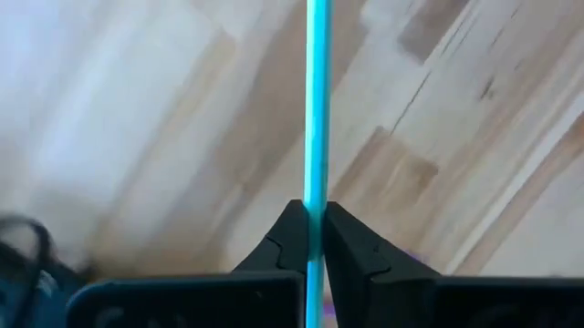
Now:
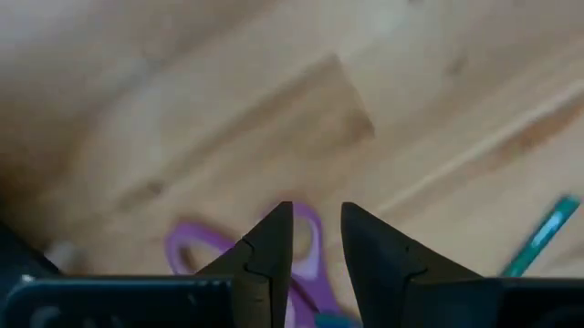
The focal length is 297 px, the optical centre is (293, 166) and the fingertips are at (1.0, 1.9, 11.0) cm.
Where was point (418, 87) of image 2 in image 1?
[459, 121]
